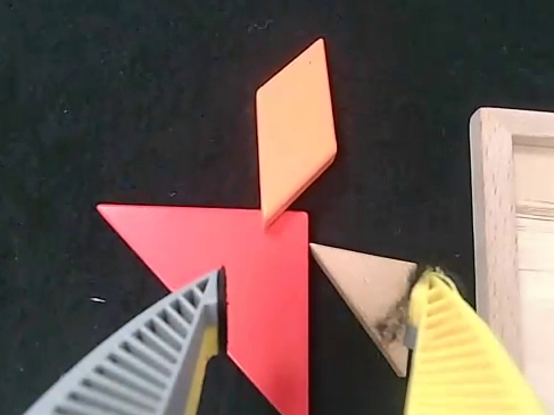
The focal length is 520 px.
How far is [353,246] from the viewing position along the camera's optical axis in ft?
0.57

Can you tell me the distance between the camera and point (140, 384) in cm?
8.8

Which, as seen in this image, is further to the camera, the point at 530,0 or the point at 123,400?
the point at 530,0

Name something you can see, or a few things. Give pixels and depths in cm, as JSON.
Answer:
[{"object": "small tan triangle", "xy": [366, 281], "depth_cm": 16.8}, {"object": "orange parallelogram", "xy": [296, 129], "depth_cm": 17.6}, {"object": "red triangle", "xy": [240, 259], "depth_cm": 16.7}]

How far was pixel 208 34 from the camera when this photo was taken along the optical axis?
0.19 m

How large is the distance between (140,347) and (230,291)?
0.07 meters

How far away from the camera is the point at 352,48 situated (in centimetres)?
19.5

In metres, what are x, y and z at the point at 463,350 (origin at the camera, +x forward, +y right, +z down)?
(0.109, 0.038, 0.030)

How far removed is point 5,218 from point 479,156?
0.528 feet

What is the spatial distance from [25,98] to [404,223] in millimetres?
140

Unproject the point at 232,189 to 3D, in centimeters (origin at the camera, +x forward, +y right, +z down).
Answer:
(17.7, -1.5, -0.6)

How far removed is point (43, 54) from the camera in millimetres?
188

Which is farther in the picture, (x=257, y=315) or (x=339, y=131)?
(x=339, y=131)

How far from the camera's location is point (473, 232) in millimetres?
175

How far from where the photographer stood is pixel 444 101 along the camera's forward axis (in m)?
0.19

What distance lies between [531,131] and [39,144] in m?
0.17

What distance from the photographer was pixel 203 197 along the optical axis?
0.18m
